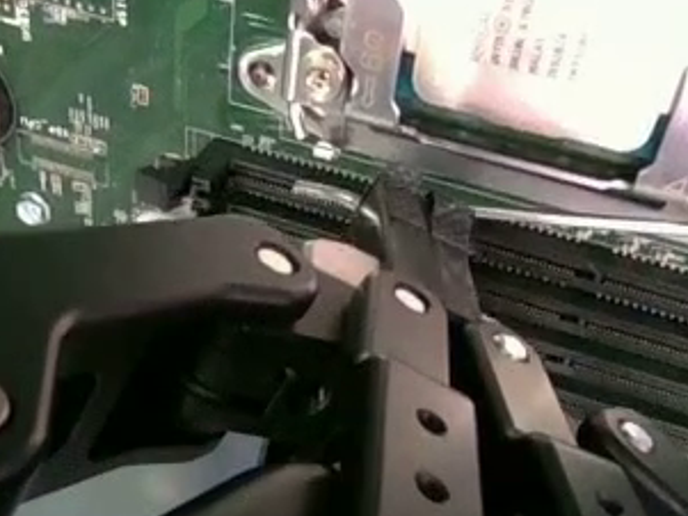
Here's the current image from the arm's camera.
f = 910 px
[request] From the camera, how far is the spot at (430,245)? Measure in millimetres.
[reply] 140 mm.
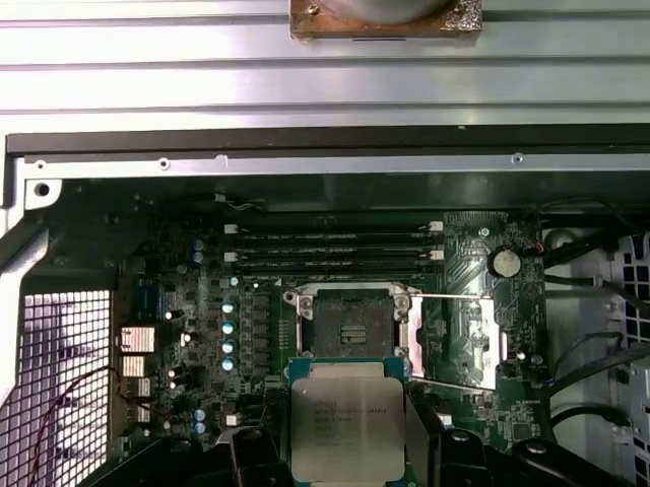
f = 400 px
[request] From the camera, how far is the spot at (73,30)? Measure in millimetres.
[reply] 336 mm.
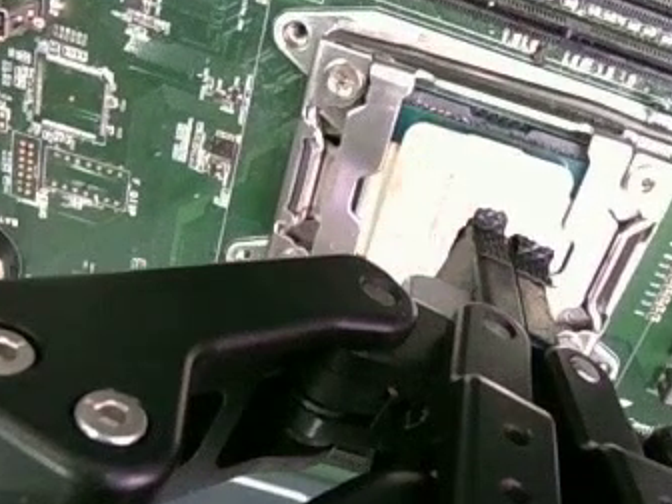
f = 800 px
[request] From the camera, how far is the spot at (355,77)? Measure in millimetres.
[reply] 169 mm.
